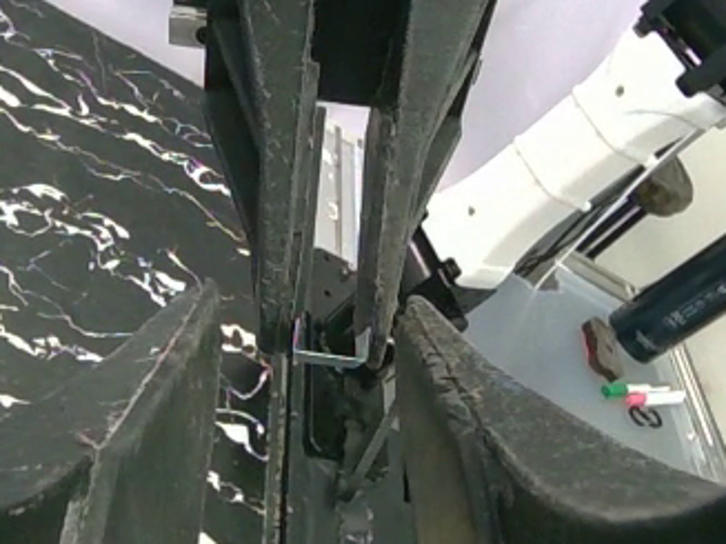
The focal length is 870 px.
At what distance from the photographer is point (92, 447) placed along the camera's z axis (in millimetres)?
81

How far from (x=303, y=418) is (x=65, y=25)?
38.9 cm

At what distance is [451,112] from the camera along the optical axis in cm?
18.2

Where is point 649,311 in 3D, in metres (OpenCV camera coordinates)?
(0.318, 0.043, 0.997)

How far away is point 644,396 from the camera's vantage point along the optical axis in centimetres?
96.1

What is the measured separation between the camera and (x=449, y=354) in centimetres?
11.2

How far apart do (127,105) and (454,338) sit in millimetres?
644

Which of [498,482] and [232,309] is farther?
[232,309]

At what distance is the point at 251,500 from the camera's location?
1.840 ft

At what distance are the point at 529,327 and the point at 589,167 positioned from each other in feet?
1.299

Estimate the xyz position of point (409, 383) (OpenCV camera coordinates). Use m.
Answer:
(0.006, 0.014, 0.115)

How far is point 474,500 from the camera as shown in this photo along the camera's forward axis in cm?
7.1

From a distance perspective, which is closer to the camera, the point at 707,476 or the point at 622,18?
the point at 622,18

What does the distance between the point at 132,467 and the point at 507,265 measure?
52.3 centimetres

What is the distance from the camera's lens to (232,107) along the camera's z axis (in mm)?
200

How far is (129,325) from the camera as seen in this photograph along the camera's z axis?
577 millimetres

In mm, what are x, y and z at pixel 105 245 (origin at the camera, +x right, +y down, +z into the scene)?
(-182, -19, 605)

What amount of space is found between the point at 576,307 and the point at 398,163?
2.869 ft

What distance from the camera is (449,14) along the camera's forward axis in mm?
162

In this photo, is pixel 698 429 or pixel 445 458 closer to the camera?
pixel 445 458

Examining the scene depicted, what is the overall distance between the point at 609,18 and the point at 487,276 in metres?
0.354

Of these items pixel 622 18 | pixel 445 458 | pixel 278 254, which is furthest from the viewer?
pixel 622 18

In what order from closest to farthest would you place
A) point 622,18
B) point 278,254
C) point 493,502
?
point 493,502 → point 278,254 → point 622,18
